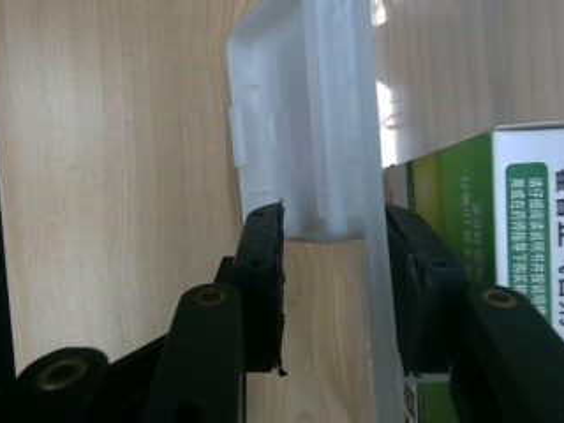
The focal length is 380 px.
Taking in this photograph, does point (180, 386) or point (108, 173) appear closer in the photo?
point (180, 386)

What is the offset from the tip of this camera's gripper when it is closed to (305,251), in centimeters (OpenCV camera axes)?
(-0.2, 1.2, 6.4)

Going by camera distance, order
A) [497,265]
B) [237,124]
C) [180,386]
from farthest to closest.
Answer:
[237,124] → [497,265] → [180,386]

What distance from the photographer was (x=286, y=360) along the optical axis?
0.178 metres

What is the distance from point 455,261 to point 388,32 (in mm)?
136

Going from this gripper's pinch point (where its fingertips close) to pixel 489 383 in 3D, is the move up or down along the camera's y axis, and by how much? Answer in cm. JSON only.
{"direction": "down", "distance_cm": 1.8}

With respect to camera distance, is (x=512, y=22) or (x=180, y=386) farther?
(x=512, y=22)

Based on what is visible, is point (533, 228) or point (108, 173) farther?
point (108, 173)

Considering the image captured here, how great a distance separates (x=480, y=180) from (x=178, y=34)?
0.149 meters

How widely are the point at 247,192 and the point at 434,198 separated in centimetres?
9.2

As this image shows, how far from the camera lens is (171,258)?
0.180m

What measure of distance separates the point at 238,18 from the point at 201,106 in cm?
4.3

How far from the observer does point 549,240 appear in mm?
79

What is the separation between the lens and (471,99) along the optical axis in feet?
0.558

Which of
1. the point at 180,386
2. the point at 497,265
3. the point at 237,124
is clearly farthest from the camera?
the point at 237,124

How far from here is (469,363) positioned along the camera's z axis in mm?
61

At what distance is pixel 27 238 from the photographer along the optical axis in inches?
7.19

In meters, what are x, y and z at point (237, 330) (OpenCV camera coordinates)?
(-0.007, 0.019, 0.061)

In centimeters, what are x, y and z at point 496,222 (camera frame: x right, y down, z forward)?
(4.7, 0.2, 8.1)

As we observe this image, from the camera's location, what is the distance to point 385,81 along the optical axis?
0.172m

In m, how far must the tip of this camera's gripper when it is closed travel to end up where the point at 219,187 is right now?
0.080

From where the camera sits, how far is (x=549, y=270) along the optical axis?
0.079 meters

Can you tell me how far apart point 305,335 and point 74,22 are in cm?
17.9

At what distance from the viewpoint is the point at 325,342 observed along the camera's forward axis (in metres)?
0.177

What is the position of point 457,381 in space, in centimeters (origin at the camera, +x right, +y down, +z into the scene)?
(3.1, 3.0, 6.7)

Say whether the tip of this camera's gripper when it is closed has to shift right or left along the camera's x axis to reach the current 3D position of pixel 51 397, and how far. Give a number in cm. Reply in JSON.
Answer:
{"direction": "left", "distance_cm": 4.4}

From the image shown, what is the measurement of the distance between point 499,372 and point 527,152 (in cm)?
4.9
